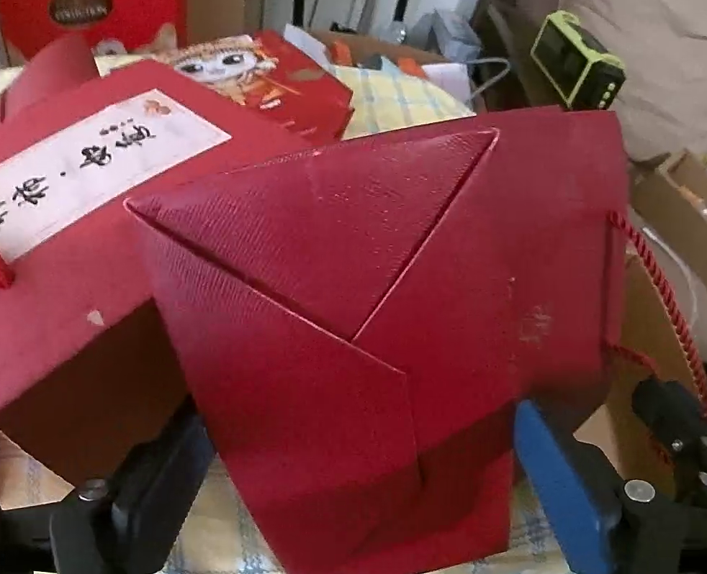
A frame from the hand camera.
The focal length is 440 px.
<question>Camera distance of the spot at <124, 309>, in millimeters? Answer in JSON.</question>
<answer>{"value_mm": 88}</answer>
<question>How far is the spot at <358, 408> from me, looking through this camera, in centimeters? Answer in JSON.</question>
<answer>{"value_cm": 10.2}</answer>
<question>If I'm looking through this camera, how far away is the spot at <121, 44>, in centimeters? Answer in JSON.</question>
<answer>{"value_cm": 55.3}</answer>
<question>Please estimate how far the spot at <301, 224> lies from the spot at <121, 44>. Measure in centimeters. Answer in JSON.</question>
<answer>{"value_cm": 69.2}</answer>
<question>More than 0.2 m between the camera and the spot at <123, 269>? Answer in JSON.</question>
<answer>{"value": false}</answer>
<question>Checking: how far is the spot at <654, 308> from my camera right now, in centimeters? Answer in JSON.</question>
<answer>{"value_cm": 41.3}</answer>
